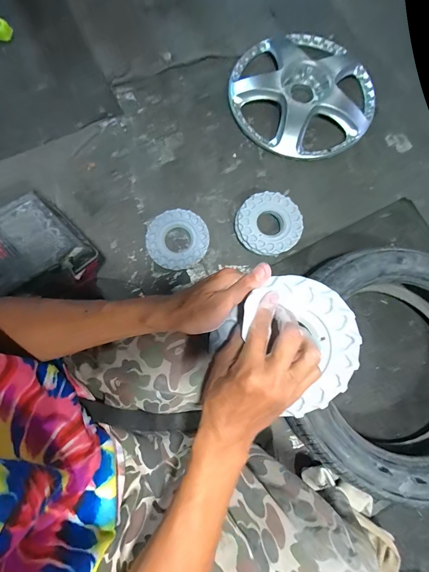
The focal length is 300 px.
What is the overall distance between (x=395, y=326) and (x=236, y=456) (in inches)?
26.08

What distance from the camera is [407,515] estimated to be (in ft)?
2.210

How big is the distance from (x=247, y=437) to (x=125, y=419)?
0.570 feet

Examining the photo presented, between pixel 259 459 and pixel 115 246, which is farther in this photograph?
pixel 115 246

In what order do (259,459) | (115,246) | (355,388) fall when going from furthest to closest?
1. (115,246)
2. (355,388)
3. (259,459)

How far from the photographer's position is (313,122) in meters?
0.880

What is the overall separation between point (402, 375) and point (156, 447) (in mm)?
660

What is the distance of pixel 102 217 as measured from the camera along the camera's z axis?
33.37 inches

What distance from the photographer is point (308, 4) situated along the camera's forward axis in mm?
1012

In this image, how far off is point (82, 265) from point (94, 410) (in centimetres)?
33.5

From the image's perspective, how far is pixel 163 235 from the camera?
817 mm

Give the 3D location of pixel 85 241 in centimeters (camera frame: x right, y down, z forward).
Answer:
(-26.3, -9.0, 61.4)

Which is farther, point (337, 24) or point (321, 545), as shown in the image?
point (337, 24)

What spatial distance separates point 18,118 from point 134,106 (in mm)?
356

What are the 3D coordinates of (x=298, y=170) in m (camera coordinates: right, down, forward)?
(0.243, -0.334, 0.872)

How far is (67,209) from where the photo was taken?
846 mm

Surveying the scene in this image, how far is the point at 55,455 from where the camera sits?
31.5cm

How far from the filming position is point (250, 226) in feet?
2.534

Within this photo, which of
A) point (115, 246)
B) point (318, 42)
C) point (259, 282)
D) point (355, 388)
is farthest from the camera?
point (318, 42)

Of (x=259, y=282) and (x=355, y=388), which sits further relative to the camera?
(x=355, y=388)

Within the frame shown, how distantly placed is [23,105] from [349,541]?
48.45 inches

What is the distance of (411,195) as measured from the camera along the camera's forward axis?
0.881 m

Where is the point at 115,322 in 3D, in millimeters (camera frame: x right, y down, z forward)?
(-112, 41, 338)
